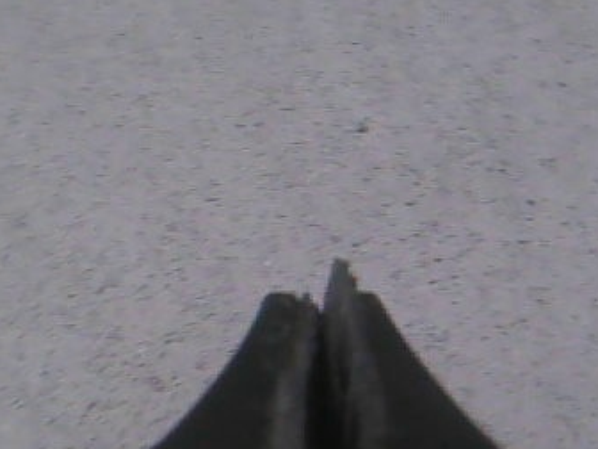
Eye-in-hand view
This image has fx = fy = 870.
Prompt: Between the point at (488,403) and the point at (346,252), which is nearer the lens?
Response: point at (488,403)

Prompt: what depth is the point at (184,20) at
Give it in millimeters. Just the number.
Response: 523

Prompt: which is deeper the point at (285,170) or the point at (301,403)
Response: point at (285,170)

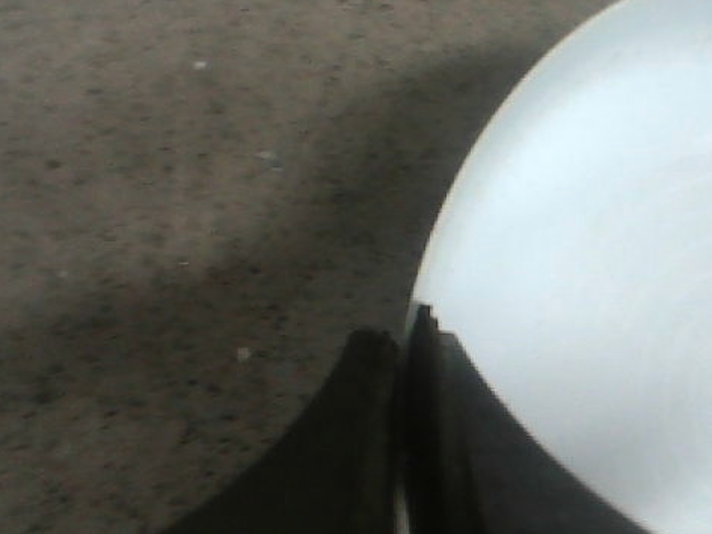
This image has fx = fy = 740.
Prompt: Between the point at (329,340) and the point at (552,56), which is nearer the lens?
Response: point at (552,56)

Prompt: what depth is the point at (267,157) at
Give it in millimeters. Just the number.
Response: 237

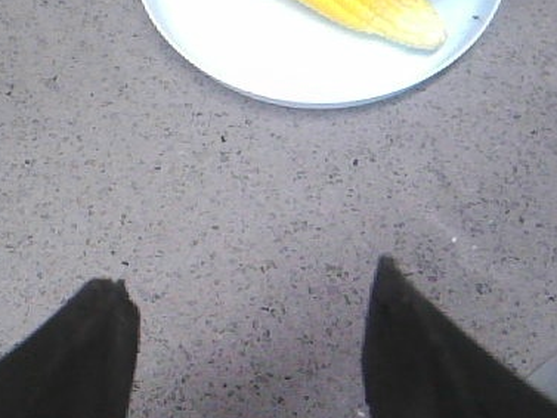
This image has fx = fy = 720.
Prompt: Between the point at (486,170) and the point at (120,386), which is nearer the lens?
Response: point at (120,386)

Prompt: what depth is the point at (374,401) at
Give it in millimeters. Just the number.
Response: 121

